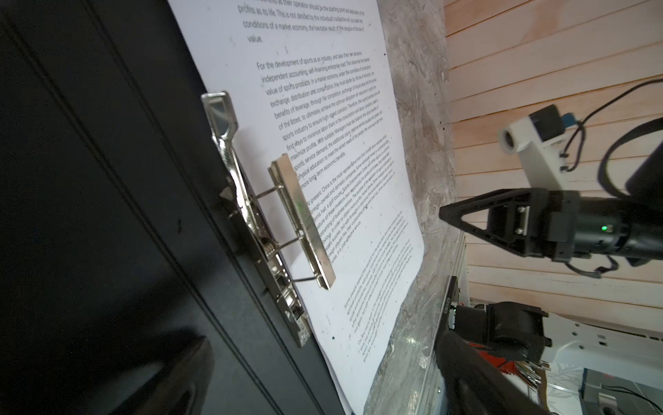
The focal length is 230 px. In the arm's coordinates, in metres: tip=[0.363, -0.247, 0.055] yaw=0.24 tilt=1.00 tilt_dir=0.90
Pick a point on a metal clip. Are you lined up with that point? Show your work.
Metal clip: at (301, 222)
Going straight down, the gripper lands at: (262, 323)
Offset right in the picture ~ 0.001 m
Offset up in the picture ~ 0.048 m
Picture right, in the arm's axes = (cos(yaw), sin(yaw)) = (cos(0.24), sin(0.24)) = (0.971, 0.238)
Picture up, in the arm's axes = (-sin(yaw), cos(yaw)) = (-0.238, 0.971)
Move = offset right * picture right + offset up * picture up = 0.001 * (0.971, 0.238) + 0.048 * (-0.238, 0.971) = (-0.010, 0.047) m
Target = tip + move = (0.363, -0.247) + (-0.010, 0.047) = (0.353, -0.200) m
Length of the move = sqrt((-0.010)**2 + 0.047**2) = 0.048 m
Lined up (within 0.02 m)? 0.048 >= 0.02, so no
